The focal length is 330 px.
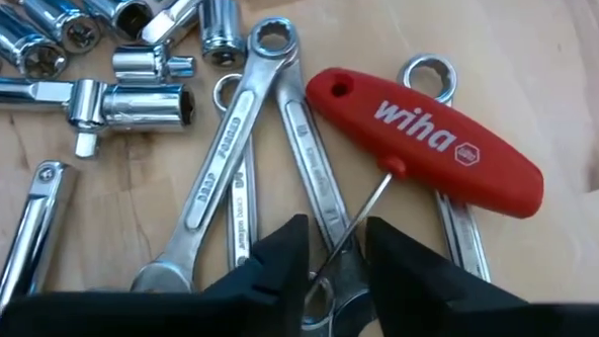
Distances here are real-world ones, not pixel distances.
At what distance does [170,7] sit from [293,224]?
91 millimetres

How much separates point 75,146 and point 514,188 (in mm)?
139

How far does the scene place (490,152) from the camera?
0.311 feet

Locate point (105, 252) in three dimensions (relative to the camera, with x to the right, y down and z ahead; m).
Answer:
(-0.067, 0.029, 0.111)

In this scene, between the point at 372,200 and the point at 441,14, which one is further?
the point at 441,14

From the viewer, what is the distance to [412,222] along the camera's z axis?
11.1 centimetres

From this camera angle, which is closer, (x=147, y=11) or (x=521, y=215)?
(x=521, y=215)

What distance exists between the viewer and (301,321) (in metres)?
0.097

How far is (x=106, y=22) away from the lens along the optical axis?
12.0cm

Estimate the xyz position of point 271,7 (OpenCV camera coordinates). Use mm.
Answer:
(-11, -64, 132)

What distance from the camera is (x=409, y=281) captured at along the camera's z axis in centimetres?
6.7

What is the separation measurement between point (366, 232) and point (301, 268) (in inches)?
0.95

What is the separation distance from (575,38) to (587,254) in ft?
0.264

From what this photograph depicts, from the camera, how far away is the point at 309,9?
5.19 inches

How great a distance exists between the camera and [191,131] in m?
0.120

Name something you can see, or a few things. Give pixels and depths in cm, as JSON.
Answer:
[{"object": "red T-handle key", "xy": [425, 143], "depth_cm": 9.6}]

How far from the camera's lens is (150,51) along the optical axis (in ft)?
0.375
